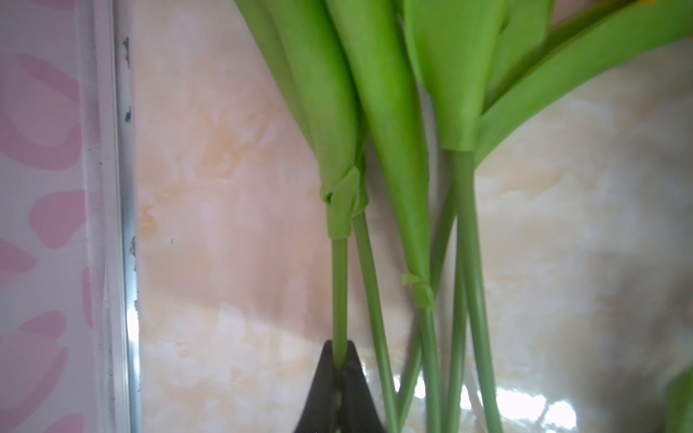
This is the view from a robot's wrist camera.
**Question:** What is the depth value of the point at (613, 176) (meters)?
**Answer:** 0.079 meters

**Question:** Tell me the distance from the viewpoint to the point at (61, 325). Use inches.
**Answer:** 6.2 inches

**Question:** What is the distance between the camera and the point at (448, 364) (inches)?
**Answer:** 3.8 inches

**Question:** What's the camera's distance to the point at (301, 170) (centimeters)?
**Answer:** 9.5 centimeters

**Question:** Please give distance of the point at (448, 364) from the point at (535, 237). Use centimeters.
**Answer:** 5.5 centimeters

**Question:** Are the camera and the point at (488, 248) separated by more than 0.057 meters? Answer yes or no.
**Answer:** yes

